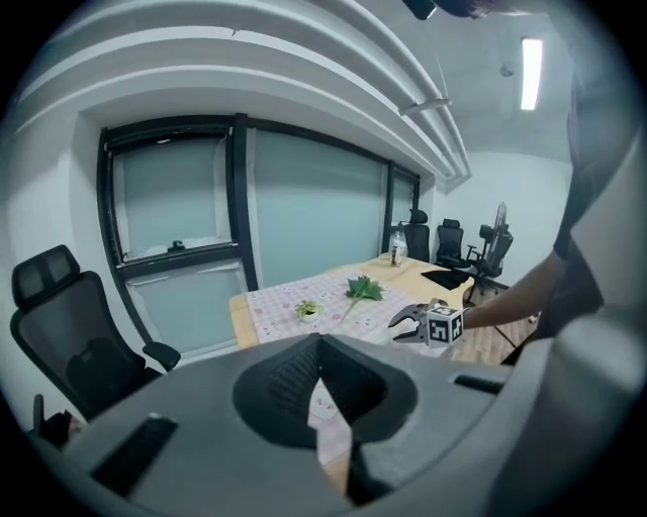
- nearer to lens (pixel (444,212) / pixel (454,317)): pixel (454,317)
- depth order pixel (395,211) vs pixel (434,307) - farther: pixel (395,211)
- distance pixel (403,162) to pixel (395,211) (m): 0.69
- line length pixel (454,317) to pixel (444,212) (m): 3.48
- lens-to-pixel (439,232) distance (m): 2.45
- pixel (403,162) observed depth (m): 1.63
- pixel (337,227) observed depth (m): 1.51
